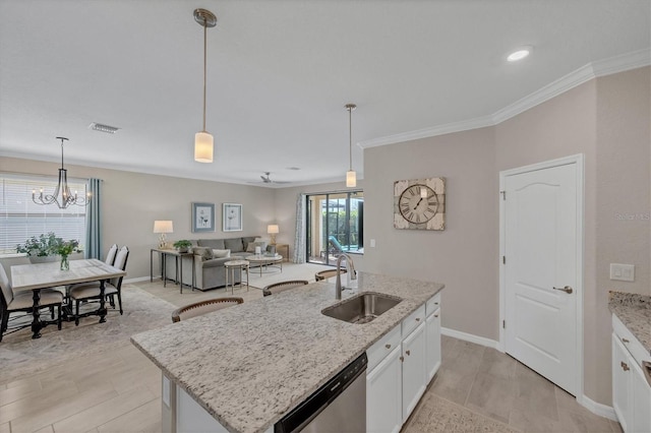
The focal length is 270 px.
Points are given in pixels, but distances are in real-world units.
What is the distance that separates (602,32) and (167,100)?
3.46 meters

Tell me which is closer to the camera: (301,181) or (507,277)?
(507,277)

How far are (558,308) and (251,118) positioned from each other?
3636 millimetres

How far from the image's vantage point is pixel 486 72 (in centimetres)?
219

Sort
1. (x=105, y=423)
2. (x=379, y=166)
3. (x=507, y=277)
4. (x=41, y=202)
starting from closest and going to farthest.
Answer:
(x=105, y=423) → (x=507, y=277) → (x=379, y=166) → (x=41, y=202)

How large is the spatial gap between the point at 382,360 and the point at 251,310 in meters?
0.90

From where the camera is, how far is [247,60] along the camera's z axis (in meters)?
2.03

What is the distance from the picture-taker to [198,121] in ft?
10.8

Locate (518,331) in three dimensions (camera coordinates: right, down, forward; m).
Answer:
(2.00, 1.20, 2.82)

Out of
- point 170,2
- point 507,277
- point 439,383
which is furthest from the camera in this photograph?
point 507,277

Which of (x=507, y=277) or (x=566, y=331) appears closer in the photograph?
(x=566, y=331)

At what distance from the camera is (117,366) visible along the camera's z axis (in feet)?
9.09

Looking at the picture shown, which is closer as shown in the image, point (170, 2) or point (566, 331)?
point (170, 2)

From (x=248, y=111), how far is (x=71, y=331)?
3.70 metres

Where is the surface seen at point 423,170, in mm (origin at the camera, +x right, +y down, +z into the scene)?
(1294, -610, 3588)

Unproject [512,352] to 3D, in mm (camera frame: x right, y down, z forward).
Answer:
(1987, 1446, 2898)

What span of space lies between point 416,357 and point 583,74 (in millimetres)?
2550

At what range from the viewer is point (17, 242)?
499cm

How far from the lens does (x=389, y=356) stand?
1628 mm

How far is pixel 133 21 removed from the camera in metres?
1.62

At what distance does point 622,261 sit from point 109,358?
4746mm

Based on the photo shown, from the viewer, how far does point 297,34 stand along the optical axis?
1.72 m

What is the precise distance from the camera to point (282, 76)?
2258 mm
